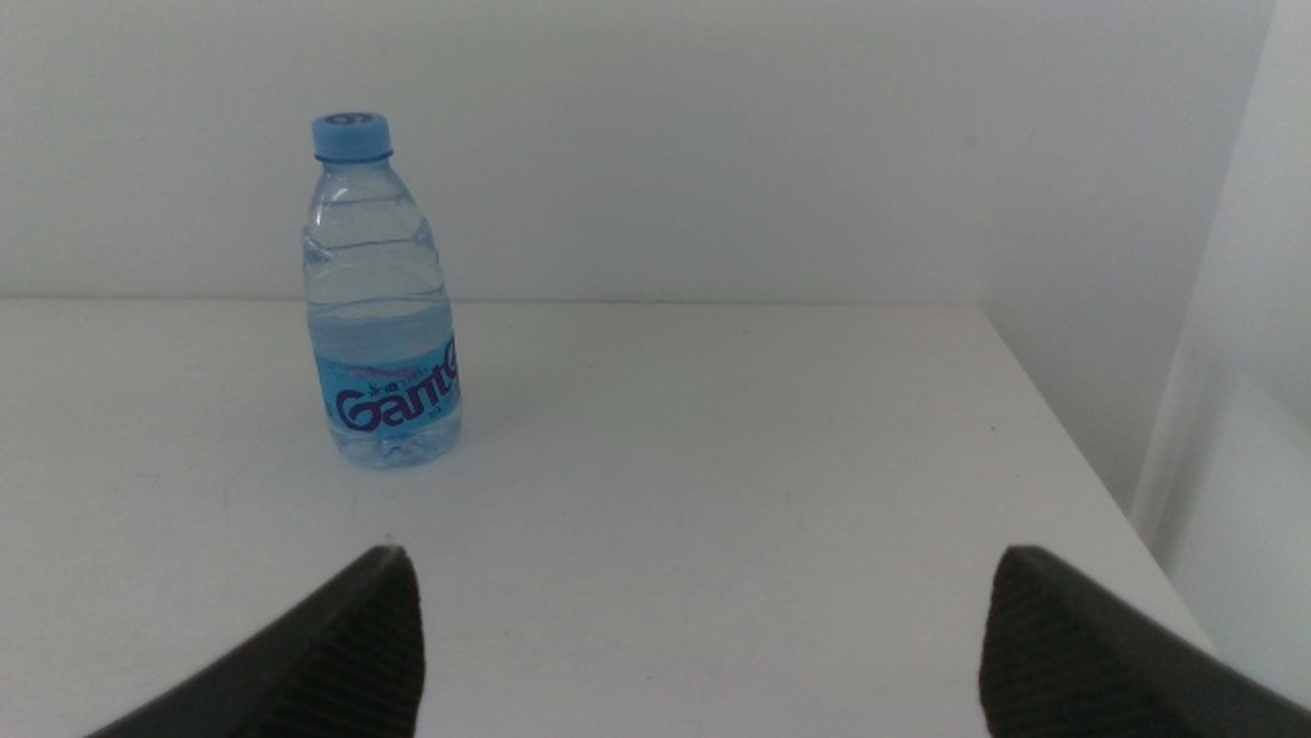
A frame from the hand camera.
- the bottle length estimate: 16.5 centimetres.
- lens-to-bottle distance: 41.9 centimetres.
- the bottle width: 6.2 centimetres.
